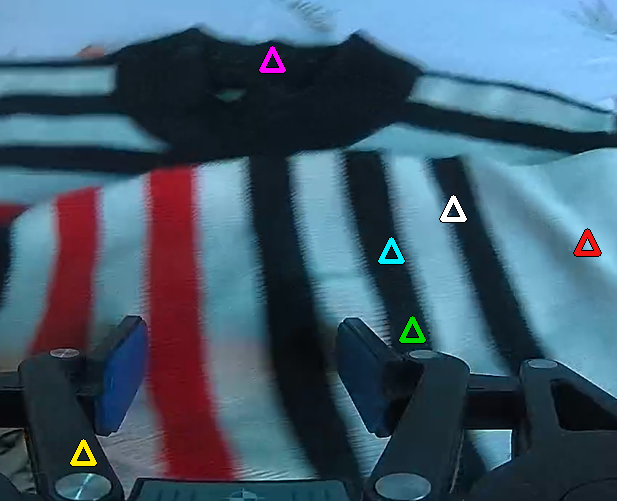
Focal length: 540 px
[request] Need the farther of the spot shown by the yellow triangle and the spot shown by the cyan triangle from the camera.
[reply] The spot shown by the cyan triangle
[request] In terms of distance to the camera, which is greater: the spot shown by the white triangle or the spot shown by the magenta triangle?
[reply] The spot shown by the magenta triangle
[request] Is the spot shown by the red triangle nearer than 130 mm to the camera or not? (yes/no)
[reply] No
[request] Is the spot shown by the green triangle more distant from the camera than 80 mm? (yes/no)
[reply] Yes
